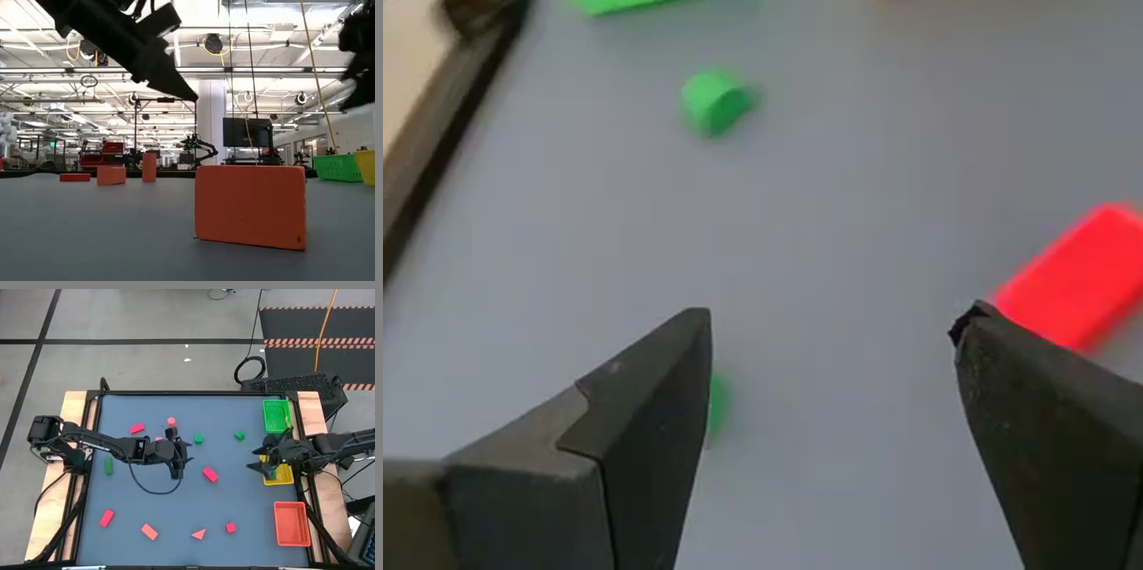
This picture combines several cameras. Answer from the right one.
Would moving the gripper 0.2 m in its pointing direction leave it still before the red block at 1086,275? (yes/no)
no
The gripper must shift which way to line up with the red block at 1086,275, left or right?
For the red block at 1086,275, it's right.
